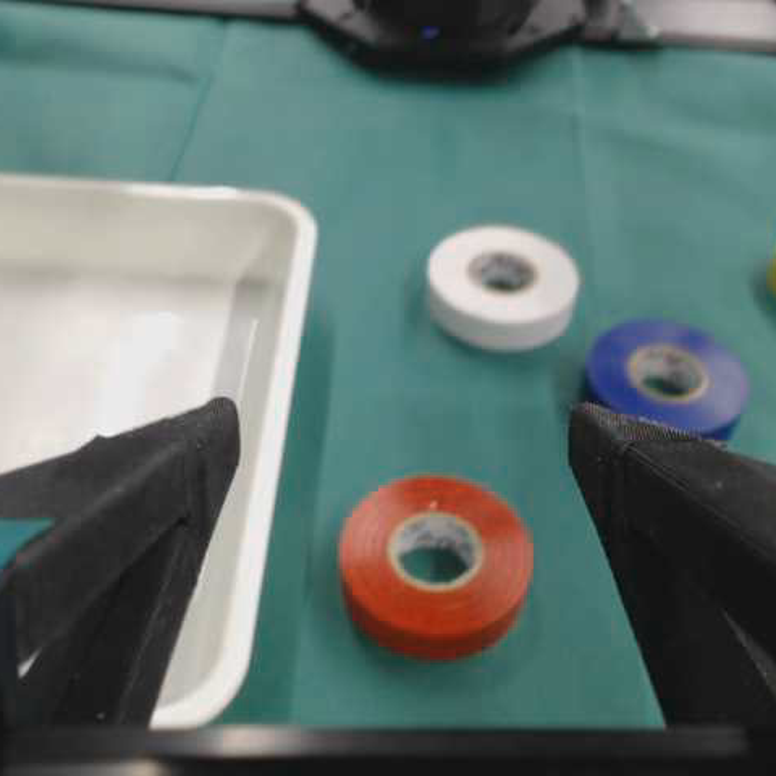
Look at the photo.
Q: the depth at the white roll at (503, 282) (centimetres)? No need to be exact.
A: 53 centimetres.
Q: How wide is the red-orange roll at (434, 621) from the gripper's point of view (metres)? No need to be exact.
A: Close to 0.07 metres.
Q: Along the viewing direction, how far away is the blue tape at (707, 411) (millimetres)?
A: Depth: 456 millimetres.
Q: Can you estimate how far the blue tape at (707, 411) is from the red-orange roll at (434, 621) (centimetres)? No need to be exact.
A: That's roughly 17 centimetres.
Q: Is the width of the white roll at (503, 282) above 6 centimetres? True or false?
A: True.
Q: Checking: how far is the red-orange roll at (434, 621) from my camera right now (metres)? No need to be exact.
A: Maybe 0.37 metres.
